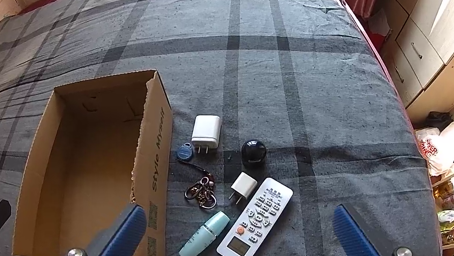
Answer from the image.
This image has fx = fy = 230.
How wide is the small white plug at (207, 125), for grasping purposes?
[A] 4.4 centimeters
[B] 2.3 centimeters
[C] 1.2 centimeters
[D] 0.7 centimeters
[A] 4.4 centimeters
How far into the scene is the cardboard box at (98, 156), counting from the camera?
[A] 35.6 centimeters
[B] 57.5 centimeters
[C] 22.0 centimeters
[A] 35.6 centimeters
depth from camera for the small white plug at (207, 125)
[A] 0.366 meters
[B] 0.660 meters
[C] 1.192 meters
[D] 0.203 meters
[A] 0.366 meters
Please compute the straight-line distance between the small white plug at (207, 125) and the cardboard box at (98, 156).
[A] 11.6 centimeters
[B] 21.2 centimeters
[B] 21.2 centimeters
